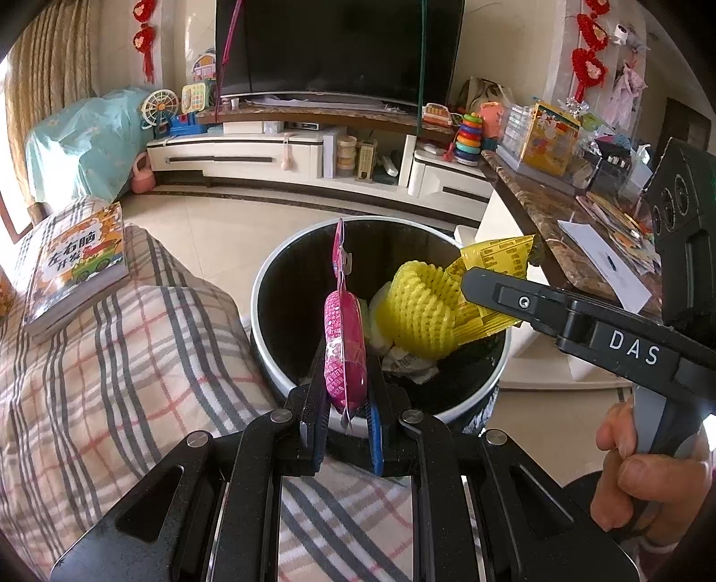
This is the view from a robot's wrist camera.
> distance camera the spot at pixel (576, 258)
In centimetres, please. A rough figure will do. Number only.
37
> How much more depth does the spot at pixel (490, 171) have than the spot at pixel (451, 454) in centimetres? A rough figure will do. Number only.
66
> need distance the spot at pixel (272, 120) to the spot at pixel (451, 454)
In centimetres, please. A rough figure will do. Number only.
137
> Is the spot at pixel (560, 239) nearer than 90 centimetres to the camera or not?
Yes
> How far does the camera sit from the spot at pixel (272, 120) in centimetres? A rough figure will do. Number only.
107
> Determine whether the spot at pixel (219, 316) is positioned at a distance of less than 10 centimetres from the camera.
No
